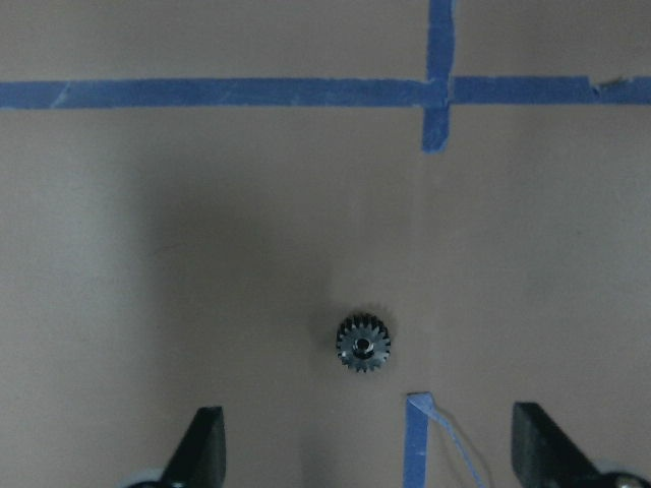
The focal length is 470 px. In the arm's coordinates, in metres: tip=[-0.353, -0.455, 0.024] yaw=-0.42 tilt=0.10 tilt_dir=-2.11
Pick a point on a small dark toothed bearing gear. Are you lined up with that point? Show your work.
Small dark toothed bearing gear: at (362, 334)
Where the gripper would land: (360, 371)
Gap right in the picture ≈ 0.001 m
Gap up in the picture ≈ 0.016 m
Picture right, in the arm's axes = (cos(yaw), sin(yaw)) = (cos(-0.42), sin(-0.42)) = (0.913, -0.408)
Picture up, in the arm's axes = (-sin(yaw), cos(yaw)) = (0.408, 0.913)
Move = gap right * picture right + gap up * picture up = 0.001 * (0.913, -0.408) + 0.016 * (0.408, 0.913) = (0.007, 0.014) m
Goal = tip + move = (-0.353, -0.455) + (0.007, 0.014) = (-0.346, -0.441) m
Length of the move = sqrt(0.007^2 + 0.014^2) = 0.016 m
Lined up (within 0.02 m)? 0.016 < 0.02, so yes
